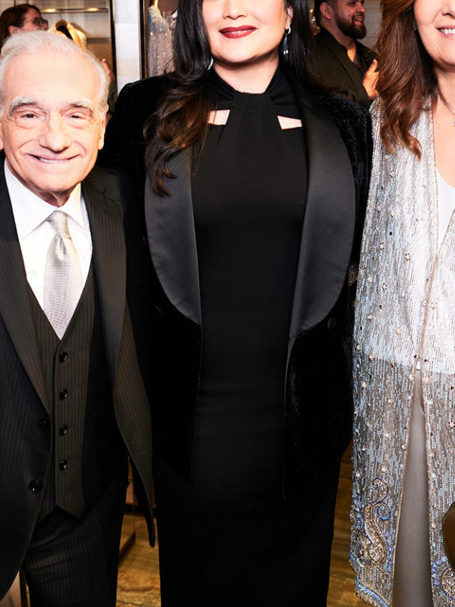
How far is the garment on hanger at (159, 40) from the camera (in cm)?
343.0
